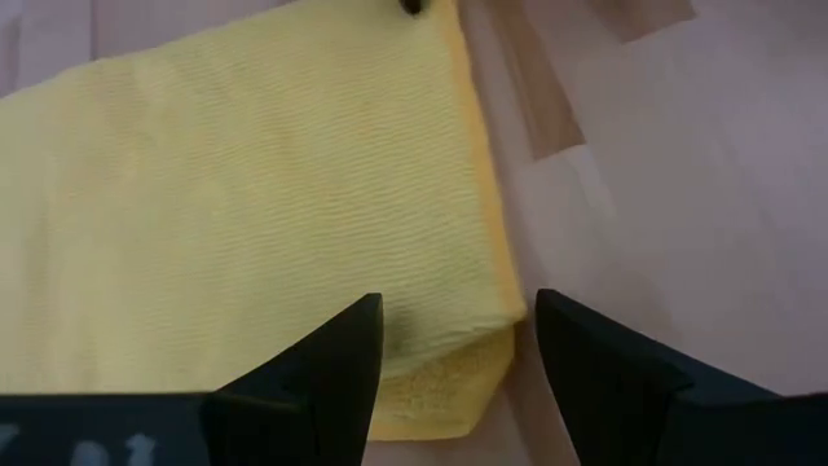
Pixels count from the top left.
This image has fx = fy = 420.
1. Is the yellow towel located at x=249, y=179 on the gripper's line, within 0.04 metres? (Y/N)
N
2. What's the distance from my viewpoint to the yellow towel?
The yellow towel lies at roughly 0.142 metres from the camera.
